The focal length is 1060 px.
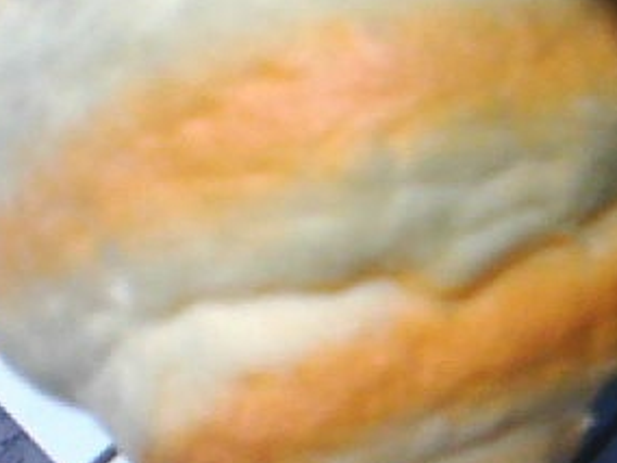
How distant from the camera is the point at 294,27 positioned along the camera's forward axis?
3.28 inches

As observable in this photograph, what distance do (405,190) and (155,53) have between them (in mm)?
23

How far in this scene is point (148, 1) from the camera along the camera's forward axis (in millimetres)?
88

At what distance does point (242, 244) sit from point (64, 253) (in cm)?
1.8

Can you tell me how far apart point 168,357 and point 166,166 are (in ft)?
0.054

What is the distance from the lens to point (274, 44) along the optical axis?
8.3 cm

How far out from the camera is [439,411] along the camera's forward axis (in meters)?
0.088

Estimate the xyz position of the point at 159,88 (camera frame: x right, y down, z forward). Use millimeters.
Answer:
(-12, -11, 87)

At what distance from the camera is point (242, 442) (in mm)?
87

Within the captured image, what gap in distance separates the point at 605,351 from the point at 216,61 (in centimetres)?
4.1

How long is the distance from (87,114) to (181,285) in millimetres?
16

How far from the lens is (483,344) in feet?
0.287

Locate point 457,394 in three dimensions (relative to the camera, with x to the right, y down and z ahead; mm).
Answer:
(12, 14, 88)

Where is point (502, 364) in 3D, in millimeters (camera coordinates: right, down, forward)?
(16, 11, 88)

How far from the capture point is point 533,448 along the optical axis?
9.4 centimetres

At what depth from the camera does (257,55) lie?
3.29 inches

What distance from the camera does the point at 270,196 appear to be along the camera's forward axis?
8.5 cm

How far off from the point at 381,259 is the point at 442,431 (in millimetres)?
16
